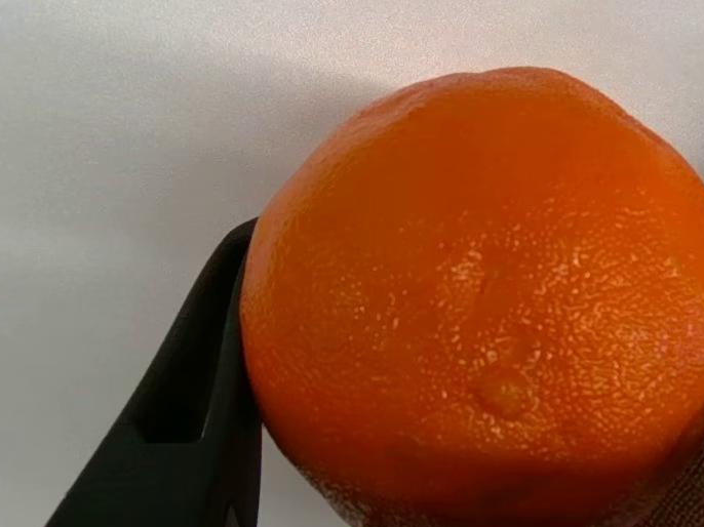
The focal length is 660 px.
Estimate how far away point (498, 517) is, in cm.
7.7
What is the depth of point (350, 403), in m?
0.08
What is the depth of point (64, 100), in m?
0.13
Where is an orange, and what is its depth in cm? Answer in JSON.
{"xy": [494, 286], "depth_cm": 7.3}
